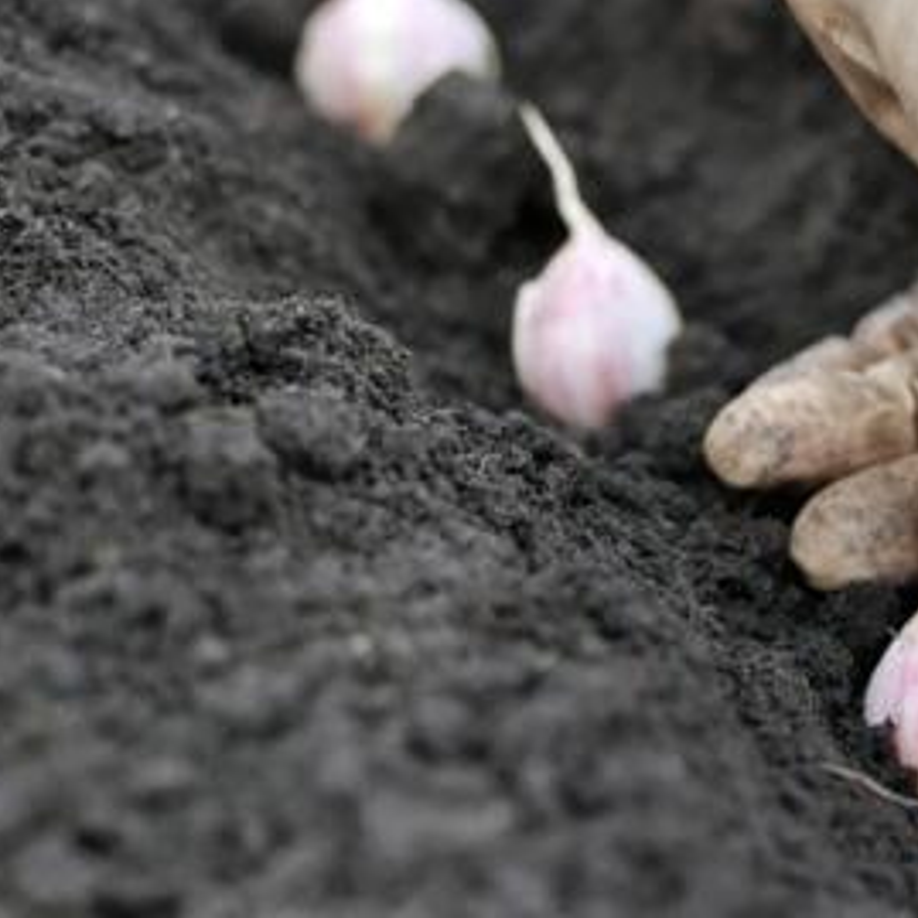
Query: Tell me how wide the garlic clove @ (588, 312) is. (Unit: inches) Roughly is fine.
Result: 1
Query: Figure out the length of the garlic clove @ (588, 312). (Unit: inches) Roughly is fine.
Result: 2
